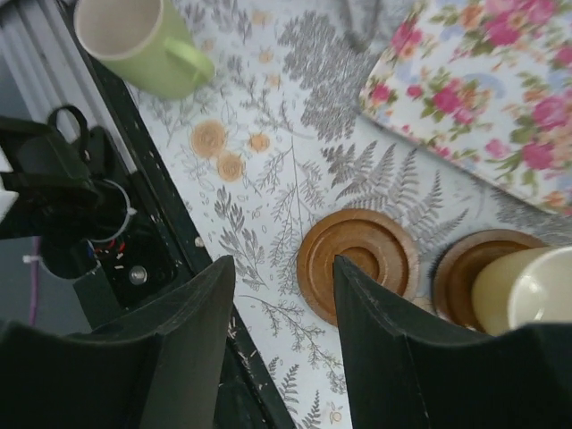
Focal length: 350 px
the depth at the point at (376, 179)?
a. 0.784 m b. 0.216 m c. 0.332 m d. 0.510 m
c. 0.332 m

Checking: how far is the green cup @ (135, 36) from the point at (352, 34)?
a. 0.212 m b. 0.405 m
a. 0.212 m

The green cup @ (135, 36) or the point at (49, 81): which one is farther away from the camera?
a. the green cup @ (135, 36) b. the point at (49, 81)
b. the point at (49, 81)

Need depth of the point at (515, 145) from the camera.
a. 0.586 m b. 0.310 m
b. 0.310 m

Give me the depth of the point at (205, 294).
a. 0.021 m b. 0.099 m c. 0.059 m d. 0.035 m
b. 0.099 m

Determine whether the point at (459, 163) is located at a distance greater than 0.15 m from the camera.
a. Yes b. No
a. Yes

